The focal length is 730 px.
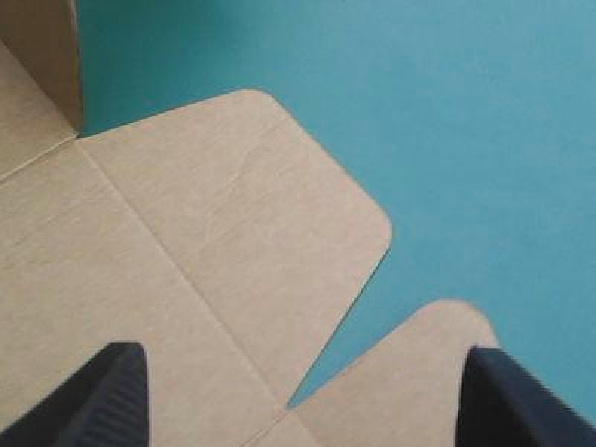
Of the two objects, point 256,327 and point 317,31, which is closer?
point 256,327

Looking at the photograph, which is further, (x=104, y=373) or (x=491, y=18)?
(x=491, y=18)

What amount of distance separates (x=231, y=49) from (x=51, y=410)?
0.347 m

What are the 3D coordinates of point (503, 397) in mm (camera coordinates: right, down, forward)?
(28, 24, 101)

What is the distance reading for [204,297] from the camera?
1.152 ft

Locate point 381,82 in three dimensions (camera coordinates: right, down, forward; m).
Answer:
(0.047, -0.079, 0.410)

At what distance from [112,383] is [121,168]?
0.292m

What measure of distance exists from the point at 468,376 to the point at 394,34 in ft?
1.112

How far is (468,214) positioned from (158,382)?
17.4 centimetres

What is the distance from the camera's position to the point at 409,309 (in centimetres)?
35.2

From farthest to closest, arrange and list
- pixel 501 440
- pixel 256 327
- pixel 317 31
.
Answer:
pixel 317 31 > pixel 256 327 > pixel 501 440

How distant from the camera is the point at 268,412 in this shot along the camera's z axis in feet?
1.077

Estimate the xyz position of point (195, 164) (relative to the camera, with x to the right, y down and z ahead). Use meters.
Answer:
(-0.054, -0.031, 0.385)

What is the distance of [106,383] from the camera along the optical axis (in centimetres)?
10.2

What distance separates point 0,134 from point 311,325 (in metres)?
0.196

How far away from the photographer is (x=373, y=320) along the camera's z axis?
0.349 m

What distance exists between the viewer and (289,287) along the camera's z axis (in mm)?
355

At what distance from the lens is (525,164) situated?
1.278 feet

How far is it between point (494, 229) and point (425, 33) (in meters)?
0.129

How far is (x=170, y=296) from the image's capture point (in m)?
0.351

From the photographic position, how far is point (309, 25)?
1.402 feet

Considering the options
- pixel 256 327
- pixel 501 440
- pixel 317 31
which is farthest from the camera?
pixel 317 31

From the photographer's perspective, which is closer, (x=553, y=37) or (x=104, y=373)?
(x=104, y=373)
